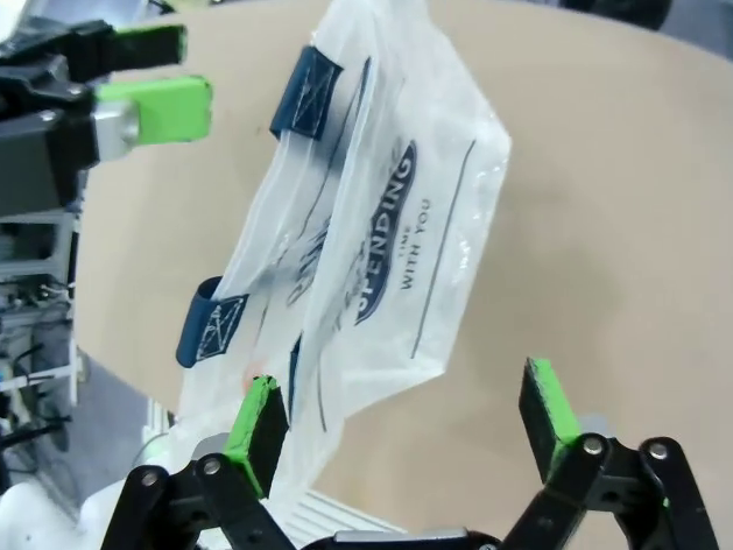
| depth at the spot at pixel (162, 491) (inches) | 3.2 |
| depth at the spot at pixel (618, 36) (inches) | 13.8 |
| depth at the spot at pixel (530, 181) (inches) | 15.1 |
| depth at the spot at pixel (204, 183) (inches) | 21.2 |
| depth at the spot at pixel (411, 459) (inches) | 16.2 |
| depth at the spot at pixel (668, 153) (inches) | 13.1 |
